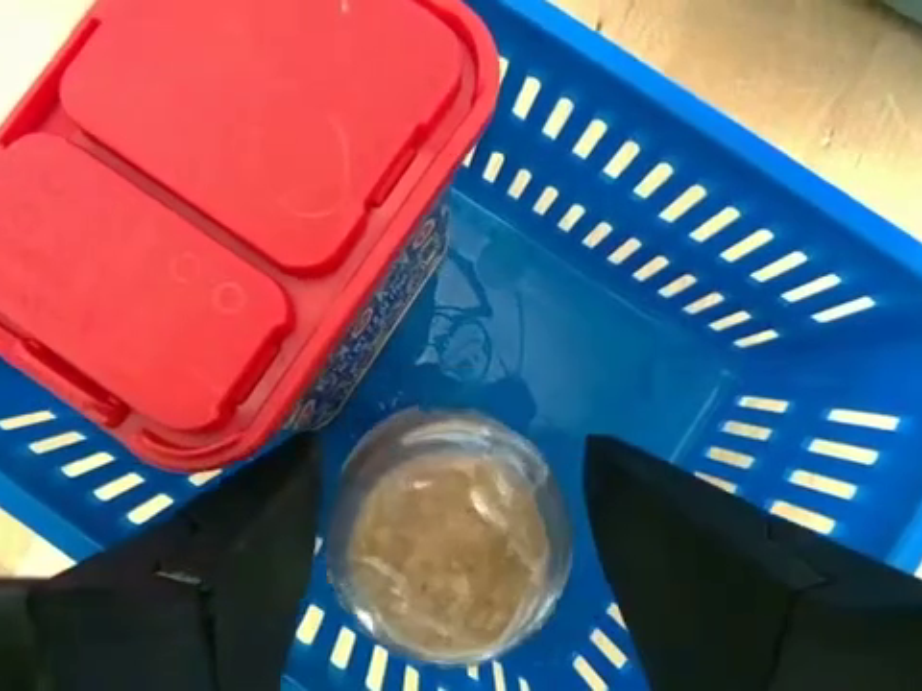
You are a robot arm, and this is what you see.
> depth of the red-lidded box at column 185, row 248
roughly 2.7 inches
> lateral delta fingertips to the red-lidded box at column 185, row 248
1.3 inches to the left
